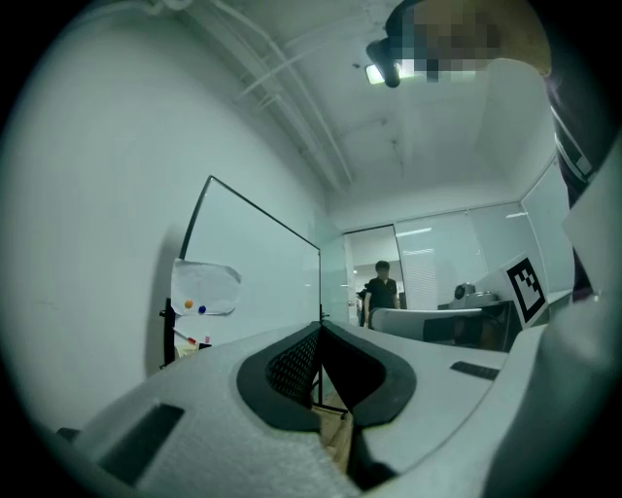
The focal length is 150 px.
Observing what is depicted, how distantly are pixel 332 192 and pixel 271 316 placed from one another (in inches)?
109.73

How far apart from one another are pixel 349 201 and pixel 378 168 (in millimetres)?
956

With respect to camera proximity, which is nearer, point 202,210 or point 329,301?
point 202,210

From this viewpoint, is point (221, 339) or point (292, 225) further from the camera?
point (292, 225)

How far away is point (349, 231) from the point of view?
8.385 feet

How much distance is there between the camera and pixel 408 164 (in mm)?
2323

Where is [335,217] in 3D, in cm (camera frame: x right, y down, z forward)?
(40.0, -60.8, 276.2)

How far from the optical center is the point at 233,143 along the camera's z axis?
3.594ft

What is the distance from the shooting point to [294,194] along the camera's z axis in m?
1.964

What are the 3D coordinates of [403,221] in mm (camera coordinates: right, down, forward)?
(1447, -453, 2161)

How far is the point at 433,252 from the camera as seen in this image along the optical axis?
1827 millimetres

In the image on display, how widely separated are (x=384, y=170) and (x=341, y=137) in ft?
3.581

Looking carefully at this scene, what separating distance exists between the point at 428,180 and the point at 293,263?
2765 millimetres

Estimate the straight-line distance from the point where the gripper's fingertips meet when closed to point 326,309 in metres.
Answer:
1.656

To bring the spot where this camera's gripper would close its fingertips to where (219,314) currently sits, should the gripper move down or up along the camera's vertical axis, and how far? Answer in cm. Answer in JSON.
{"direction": "down", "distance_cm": 23.3}

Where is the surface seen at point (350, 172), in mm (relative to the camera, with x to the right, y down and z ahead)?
(717, -1550, 2738)

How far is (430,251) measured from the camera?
1859 millimetres

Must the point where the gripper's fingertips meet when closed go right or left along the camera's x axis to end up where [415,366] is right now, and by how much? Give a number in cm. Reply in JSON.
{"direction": "right", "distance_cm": 3.3}

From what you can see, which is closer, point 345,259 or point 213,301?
point 213,301

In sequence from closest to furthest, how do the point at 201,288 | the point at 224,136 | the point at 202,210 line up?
1. the point at 201,288
2. the point at 202,210
3. the point at 224,136

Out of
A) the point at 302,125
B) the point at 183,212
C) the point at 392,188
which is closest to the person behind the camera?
the point at 183,212

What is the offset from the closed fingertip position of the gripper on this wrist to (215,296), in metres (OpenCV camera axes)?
(-0.432, 0.148, 0.431)

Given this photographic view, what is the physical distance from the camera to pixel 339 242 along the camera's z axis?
2518 mm

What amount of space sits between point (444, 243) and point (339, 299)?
1.793 meters

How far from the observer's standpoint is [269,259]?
897 millimetres

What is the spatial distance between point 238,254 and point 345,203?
2.473m

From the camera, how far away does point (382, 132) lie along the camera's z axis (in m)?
1.957
